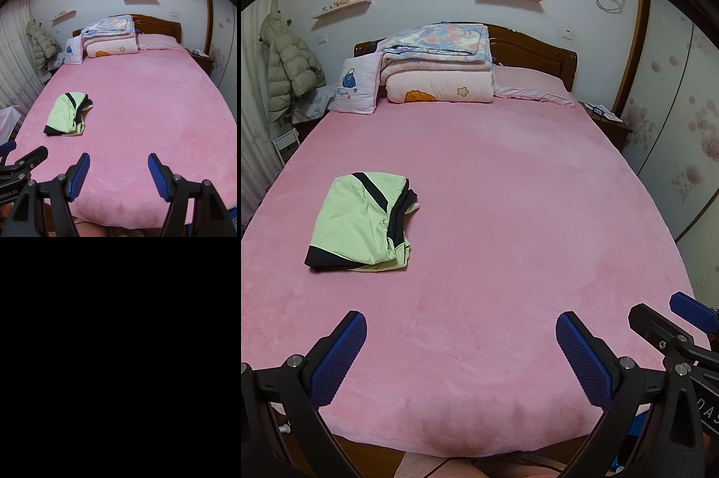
dist the pink pillow located at (530,86) to the small cushion located at (357,86)?
A) 112.1 centimetres
B) 79.5 centimetres
A) 112.1 centimetres
Can you tell how far the spot at pixel (478,284) is from the camera?
A) 22.1 centimetres
B) 14.7 centimetres
C) 33.2 centimetres
D) 50.0 centimetres
D) 50.0 centimetres
ok so the spot at pixel (451,375) and the spot at pixel (465,83), which one is further away from the camera in this shot
A) the spot at pixel (451,375)
B) the spot at pixel (465,83)
B) the spot at pixel (465,83)
What is the distance between the camera and the nightstand located at (618,129)?
A) 148.7 centimetres
B) 97.7 centimetres
C) 226.3 centimetres
D) 344.3 centimetres
A) 148.7 centimetres
